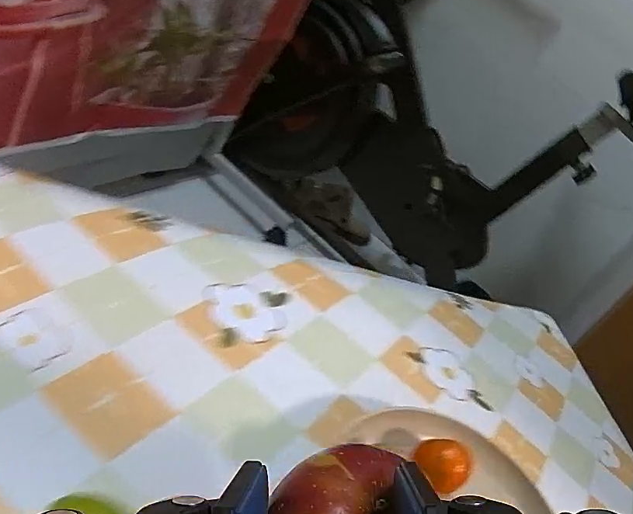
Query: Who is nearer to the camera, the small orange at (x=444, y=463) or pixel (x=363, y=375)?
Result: the small orange at (x=444, y=463)
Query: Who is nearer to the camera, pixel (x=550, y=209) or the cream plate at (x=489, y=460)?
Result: the cream plate at (x=489, y=460)
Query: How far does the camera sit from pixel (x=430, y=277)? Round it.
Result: 132 centimeters
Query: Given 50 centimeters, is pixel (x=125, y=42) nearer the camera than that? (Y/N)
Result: N
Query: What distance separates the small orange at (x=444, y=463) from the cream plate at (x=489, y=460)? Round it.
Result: 6 centimeters
